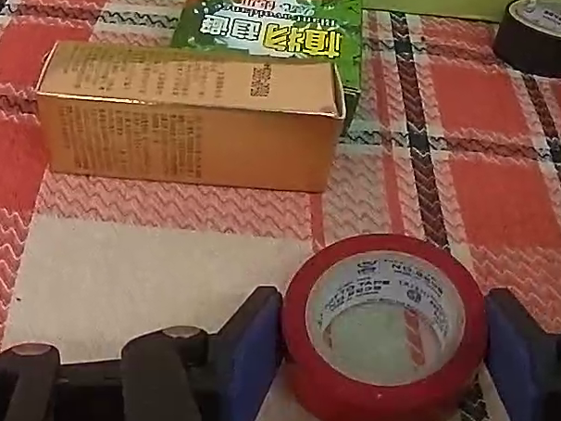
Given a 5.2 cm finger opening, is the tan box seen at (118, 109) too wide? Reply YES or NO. NO
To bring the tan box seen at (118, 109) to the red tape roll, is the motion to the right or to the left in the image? right
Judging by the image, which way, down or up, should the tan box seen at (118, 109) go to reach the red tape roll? down
